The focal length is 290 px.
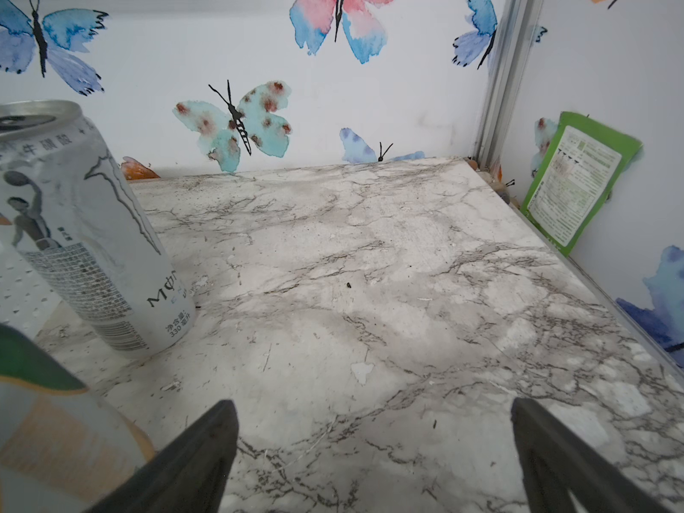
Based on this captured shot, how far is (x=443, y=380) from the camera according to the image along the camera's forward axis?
0.191 meters

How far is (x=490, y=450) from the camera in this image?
0.525 ft

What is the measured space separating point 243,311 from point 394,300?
0.126 m

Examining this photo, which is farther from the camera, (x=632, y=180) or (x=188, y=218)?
(x=188, y=218)

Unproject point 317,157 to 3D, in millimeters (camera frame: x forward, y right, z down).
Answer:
(437, -34, -140)

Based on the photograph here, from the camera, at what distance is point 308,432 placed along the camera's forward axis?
176mm

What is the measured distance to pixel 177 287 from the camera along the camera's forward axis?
0.714 ft

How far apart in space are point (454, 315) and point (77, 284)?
244 mm

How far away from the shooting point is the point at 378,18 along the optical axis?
0.355 metres

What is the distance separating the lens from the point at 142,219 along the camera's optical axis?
0.188 meters

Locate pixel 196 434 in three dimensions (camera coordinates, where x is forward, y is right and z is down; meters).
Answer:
(0.084, -0.040, 0.046)

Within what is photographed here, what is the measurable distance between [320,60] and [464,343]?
36.1 cm

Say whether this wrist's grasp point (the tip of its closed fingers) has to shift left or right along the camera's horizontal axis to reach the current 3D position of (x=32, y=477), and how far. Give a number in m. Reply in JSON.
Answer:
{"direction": "left", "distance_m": 0.113}

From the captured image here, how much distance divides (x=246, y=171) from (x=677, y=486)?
49.1 centimetres

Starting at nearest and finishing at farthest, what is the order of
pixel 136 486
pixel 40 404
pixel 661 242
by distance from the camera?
pixel 136 486 < pixel 40 404 < pixel 661 242

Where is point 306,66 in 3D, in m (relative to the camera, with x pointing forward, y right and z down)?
(0.377, -0.044, -0.230)

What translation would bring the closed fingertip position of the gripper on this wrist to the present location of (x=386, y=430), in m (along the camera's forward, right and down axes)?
(0.078, 0.018, 0.048)

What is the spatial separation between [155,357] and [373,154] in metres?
0.360

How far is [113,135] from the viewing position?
0.406 m

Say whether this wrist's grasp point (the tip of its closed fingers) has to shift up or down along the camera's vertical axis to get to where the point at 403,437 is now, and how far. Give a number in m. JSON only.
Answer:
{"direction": "down", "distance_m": 0.050}

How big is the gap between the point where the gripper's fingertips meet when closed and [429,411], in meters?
0.104

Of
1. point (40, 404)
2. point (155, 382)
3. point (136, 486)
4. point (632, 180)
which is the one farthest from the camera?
point (632, 180)

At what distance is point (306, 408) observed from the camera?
186mm

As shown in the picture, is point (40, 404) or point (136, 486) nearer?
point (136, 486)

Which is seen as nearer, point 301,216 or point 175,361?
point 175,361

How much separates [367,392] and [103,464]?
0.131 meters

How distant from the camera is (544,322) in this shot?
0.713 feet
